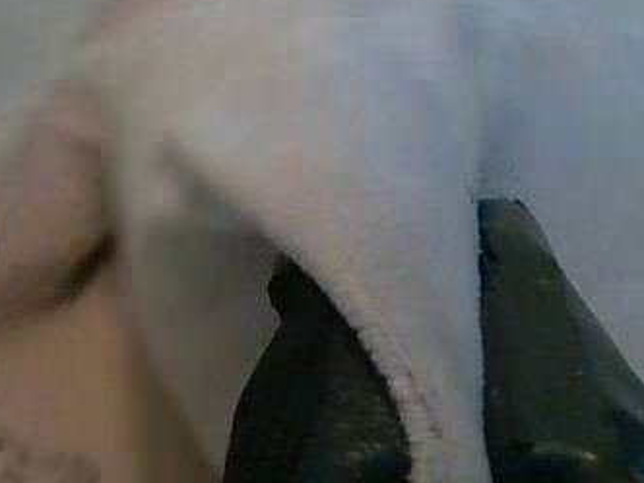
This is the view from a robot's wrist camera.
> Check which of pixel (121,480) and pixel (20,111) is farther from the camera. Reply in plain English.
Pixel (20,111) is more distant.
> Check which of pixel (59,148) and pixel (24,386) is farther from the camera. Reply in plain English.
Pixel (59,148) is more distant.
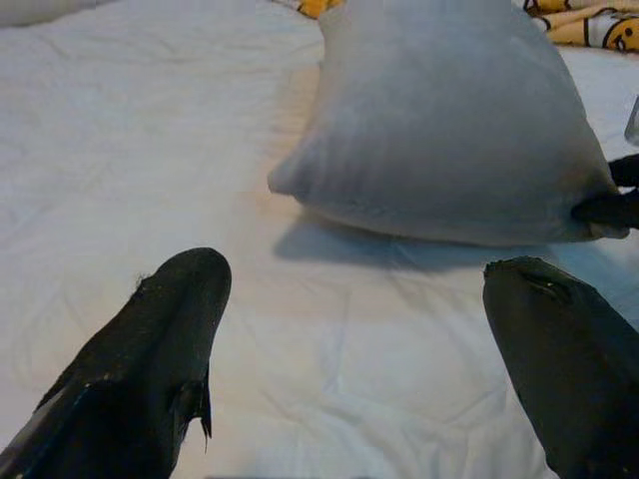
> Check which of pixel (146,71) and pixel (446,295) is farther from the camera. Reply in plain English.
Pixel (146,71) is more distant.
> Check which of pixel (236,230) and pixel (282,377) is farther from the camera. Reply in plain English.
Pixel (236,230) is more distant.
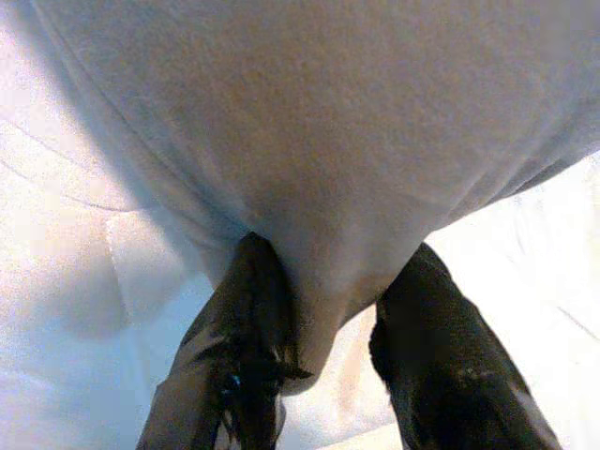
> Check which of pixel (367,246) and pixel (153,247) is farther from the camera. Reply in plain English.
Pixel (153,247) is more distant.
> Check which of pixel (575,203) and pixel (136,29) is farther from the camera. Reply in plain English.
Pixel (575,203) is more distant.
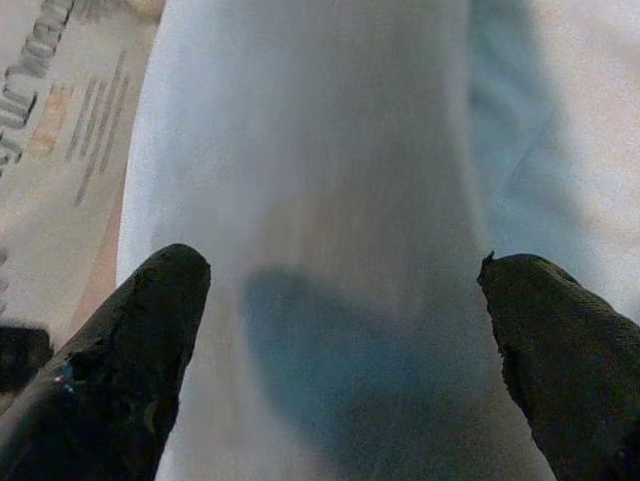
> Check which of pixel (565,306) and pixel (34,300) is farther from the camera. Reply in plain English.
Pixel (34,300) is more distant.
> Check which of pixel (286,283) and pixel (511,296) is farther from the camera. Reply in plain English.
Pixel (286,283) is more distant.
